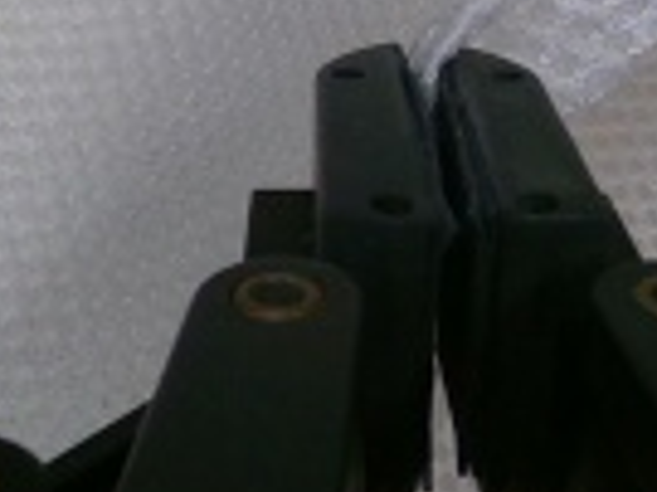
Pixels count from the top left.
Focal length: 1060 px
<question>Report the depth value at the spot at pixel x=46, y=314. Give it in cm. A rough figure will do.</question>
<answer>Around 15 cm</answer>
<question>Say the depth of the spot at pixel x=216, y=421. Give it in cm. A rough figure will do.</question>
<answer>Around 6 cm</answer>
<question>Which is the more distant of the spot at pixel x=104, y=168 and the spot at pixel x=474, y=362?</question>
<answer>The spot at pixel x=104, y=168</answer>
<question>Tell me the distance from the camera to the spot at pixel x=586, y=387. Give it in cm. A rough figure will do.</question>
<answer>Around 8 cm</answer>
<question>Camera-to-spot at pixel x=240, y=338 range? Give it in cm. A rough figure will do.</question>
<answer>Around 7 cm</answer>
<question>Determine whether the spot at pixel x=586, y=445 is located at a distance greater than 20 cm from the camera. Yes or no?</question>
<answer>No</answer>
